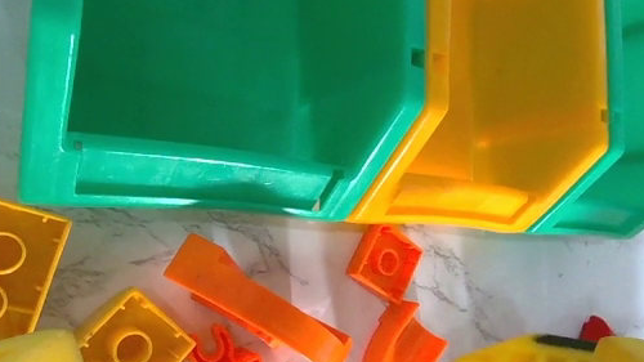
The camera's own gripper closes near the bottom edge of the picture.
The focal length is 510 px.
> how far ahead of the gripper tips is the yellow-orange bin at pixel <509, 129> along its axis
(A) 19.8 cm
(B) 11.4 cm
A
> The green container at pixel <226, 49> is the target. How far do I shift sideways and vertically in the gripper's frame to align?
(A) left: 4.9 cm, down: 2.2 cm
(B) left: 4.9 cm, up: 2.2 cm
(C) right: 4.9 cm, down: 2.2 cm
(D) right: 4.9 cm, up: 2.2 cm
B
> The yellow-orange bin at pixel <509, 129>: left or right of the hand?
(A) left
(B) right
B
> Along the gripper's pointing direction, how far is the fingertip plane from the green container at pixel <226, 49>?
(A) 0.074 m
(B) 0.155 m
B
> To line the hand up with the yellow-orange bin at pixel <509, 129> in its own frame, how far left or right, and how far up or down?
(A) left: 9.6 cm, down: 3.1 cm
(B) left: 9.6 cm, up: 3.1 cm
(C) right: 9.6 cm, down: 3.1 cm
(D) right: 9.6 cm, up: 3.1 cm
C
